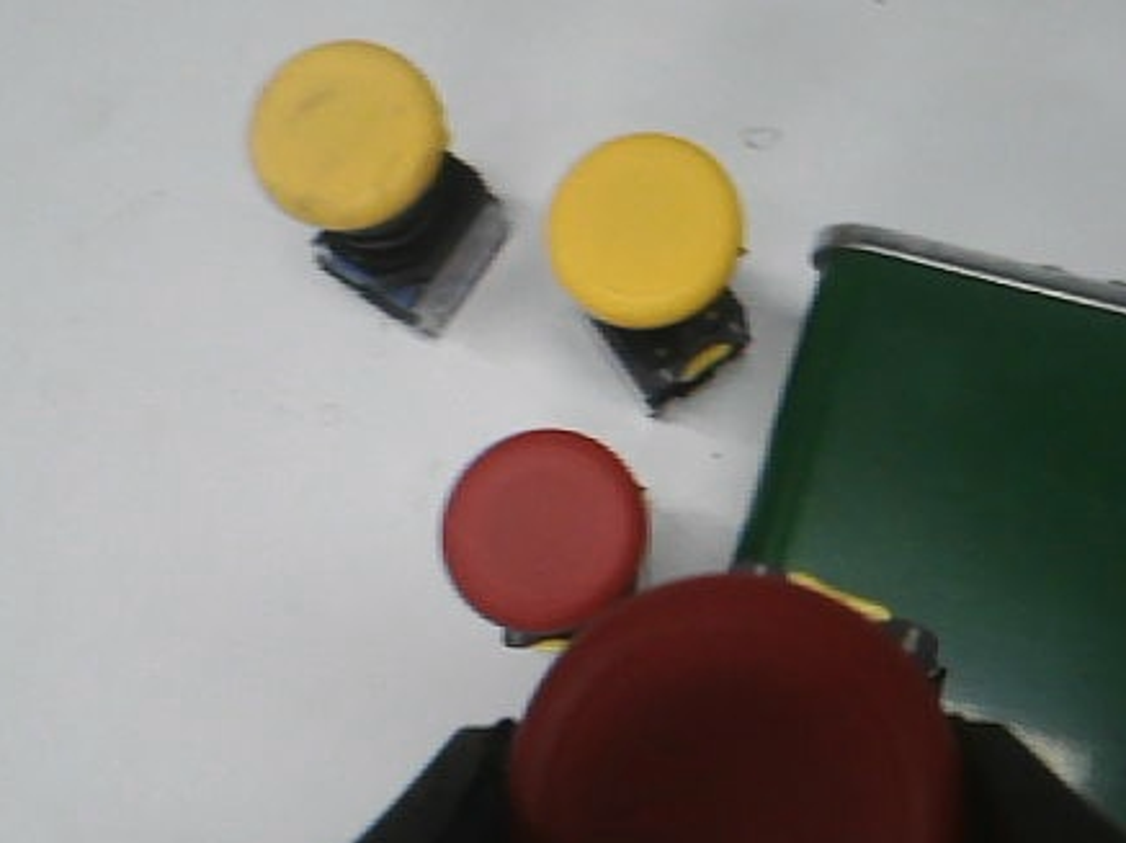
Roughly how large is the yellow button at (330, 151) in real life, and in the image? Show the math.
True size ≈ 3.7 cm
Opposite edges: (278, 204), (415, 67)
Size in the image = √((415 - 278)² + (204 - 67)²) = 194 px
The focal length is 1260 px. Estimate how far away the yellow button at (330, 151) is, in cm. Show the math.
Distance = focal length × true size / size in the image = 1260 × 3.7 / 194 = 24.0 cm
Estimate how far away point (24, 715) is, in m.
0.301
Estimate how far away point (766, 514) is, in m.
0.240
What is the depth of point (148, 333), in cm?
31.6
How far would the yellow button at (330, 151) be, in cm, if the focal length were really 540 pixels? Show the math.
Distance = focal length × true size / size in the image = 540 × 3.7 / 194 = 10.3 cm
